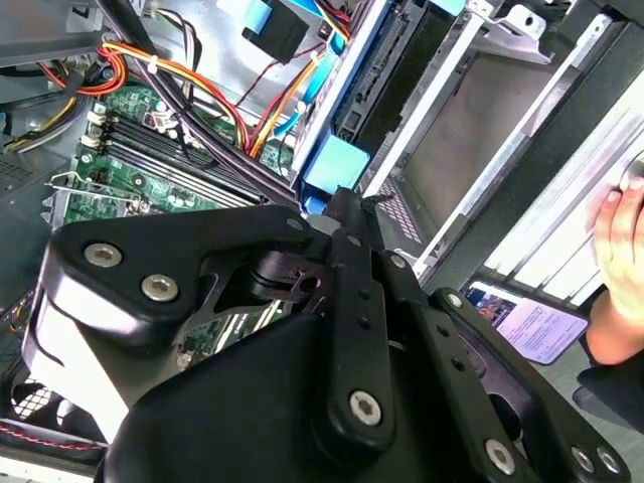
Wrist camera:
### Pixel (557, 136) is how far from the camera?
16.9 centimetres

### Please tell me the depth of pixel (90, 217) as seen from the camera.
35.1 centimetres

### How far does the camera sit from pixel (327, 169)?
19.1 centimetres

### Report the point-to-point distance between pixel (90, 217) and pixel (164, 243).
32.0 centimetres

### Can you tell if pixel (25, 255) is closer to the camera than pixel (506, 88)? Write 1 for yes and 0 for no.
0

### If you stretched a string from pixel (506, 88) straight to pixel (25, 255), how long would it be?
38.0 centimetres

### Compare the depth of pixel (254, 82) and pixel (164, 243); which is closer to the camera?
pixel (164, 243)

